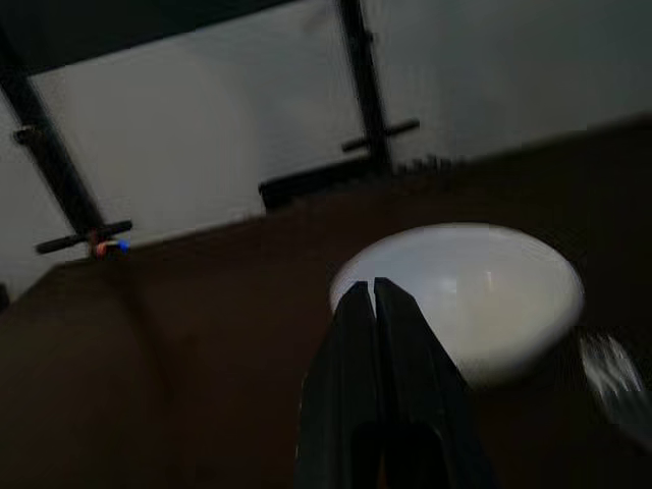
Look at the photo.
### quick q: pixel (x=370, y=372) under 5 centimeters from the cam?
No

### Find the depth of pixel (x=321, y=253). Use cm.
About 45.9 centimeters.

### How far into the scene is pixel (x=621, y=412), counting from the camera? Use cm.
It's roughly 21.4 centimeters from the lens.

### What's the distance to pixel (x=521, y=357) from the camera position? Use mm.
I'd estimate 235 millimeters.

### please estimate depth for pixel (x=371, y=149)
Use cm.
115.3 centimeters.

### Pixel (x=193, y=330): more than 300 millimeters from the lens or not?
Yes

